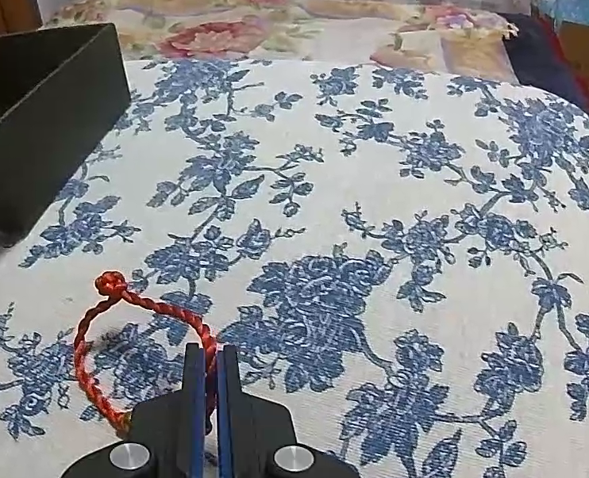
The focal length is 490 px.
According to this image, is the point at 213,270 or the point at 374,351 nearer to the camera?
the point at 374,351

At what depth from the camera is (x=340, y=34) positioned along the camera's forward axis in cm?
111.5

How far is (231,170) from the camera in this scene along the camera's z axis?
24.0cm

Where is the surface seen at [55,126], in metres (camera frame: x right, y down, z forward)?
(-0.117, -0.057, 0.218)

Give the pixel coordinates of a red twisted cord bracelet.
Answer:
(94, 348)

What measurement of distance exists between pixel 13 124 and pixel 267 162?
124 millimetres

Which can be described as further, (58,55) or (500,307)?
(58,55)

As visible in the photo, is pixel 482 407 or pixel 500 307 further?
pixel 500 307

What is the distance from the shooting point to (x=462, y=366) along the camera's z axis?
6.34 inches

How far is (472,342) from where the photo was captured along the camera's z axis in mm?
168

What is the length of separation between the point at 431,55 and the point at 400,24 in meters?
0.20

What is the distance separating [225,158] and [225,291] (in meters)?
0.09

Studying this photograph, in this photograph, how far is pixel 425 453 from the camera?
0.14m

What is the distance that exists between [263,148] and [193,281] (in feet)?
0.31

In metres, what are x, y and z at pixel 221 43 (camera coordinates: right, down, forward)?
(-0.161, -0.465, 1.092)

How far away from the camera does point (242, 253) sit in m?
0.20

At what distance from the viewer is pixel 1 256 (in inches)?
7.82

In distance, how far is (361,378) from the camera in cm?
15.9
